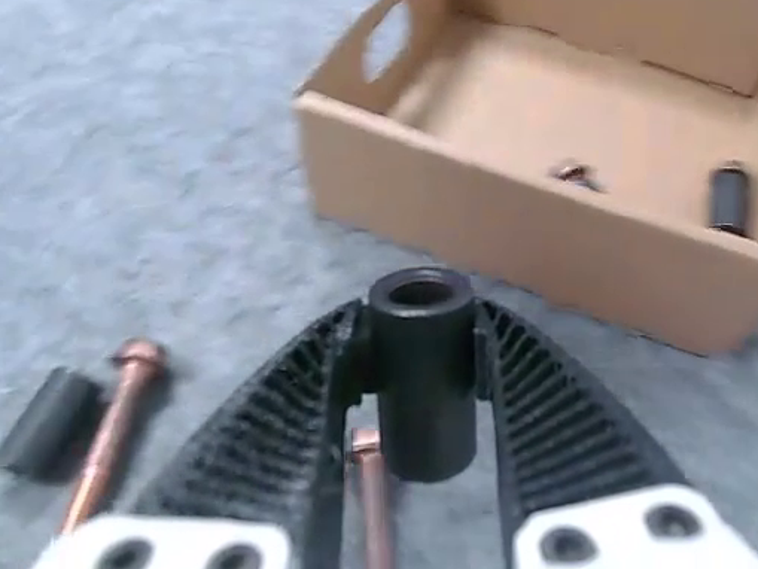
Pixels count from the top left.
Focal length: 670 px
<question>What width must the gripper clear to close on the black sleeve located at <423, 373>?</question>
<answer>Somewhere near 0.8 in.</answer>
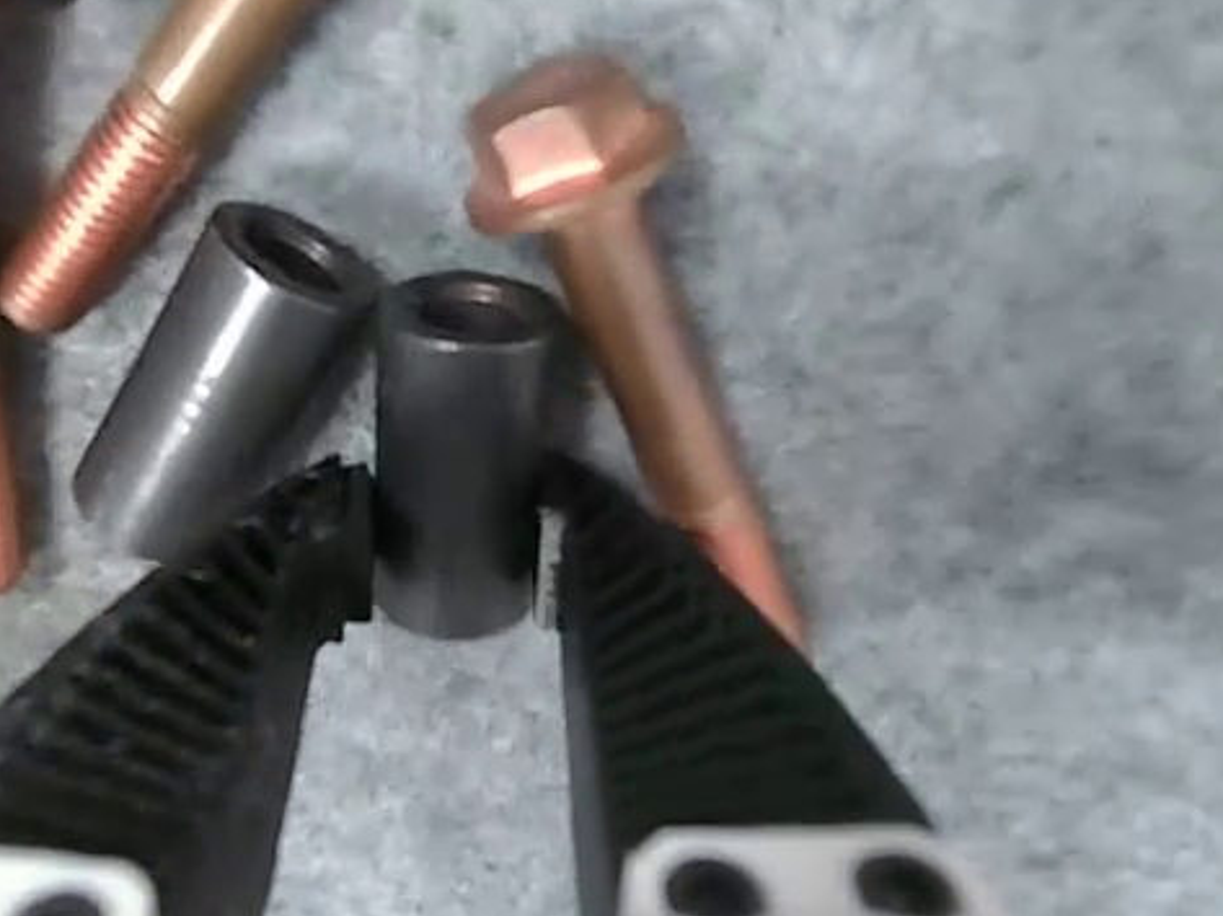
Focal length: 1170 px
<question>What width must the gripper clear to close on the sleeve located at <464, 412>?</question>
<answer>Somewhere near 0.7 in.</answer>
